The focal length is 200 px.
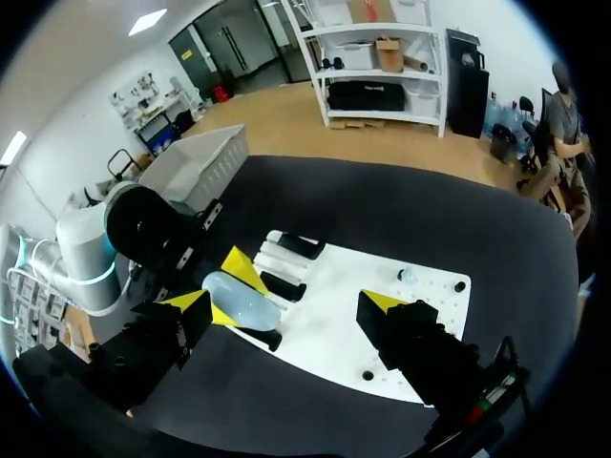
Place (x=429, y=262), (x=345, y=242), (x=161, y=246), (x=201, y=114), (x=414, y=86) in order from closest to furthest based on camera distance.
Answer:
(x=161, y=246)
(x=429, y=262)
(x=345, y=242)
(x=414, y=86)
(x=201, y=114)

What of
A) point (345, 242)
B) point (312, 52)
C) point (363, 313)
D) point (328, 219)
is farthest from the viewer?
point (312, 52)

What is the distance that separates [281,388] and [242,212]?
29.5 centimetres

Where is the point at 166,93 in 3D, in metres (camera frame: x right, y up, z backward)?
(-2.655, 2.729, -3.007)

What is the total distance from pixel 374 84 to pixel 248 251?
196.9 centimetres

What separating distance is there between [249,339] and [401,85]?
2.081 metres

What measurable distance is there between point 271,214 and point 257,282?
0.199 metres

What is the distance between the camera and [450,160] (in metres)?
1.165

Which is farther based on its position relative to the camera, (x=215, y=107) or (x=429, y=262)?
(x=215, y=107)

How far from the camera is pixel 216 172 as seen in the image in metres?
0.392

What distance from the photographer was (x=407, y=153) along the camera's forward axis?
1.342 m

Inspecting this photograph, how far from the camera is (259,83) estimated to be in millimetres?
3325

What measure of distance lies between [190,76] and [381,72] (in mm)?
4337

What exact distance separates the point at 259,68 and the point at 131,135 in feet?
9.162

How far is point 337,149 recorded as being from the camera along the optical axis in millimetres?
1598

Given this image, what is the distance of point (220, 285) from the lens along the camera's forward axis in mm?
117

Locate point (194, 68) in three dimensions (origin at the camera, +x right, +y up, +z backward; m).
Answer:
(-2.168, 3.430, -3.097)

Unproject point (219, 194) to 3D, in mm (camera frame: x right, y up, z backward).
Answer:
(-157, 62, -414)

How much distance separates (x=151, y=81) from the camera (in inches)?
102.11

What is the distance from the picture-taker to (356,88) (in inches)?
58.98

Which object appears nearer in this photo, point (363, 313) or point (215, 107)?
point (363, 313)

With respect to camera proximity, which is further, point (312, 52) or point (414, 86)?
point (312, 52)

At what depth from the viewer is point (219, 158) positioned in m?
0.389
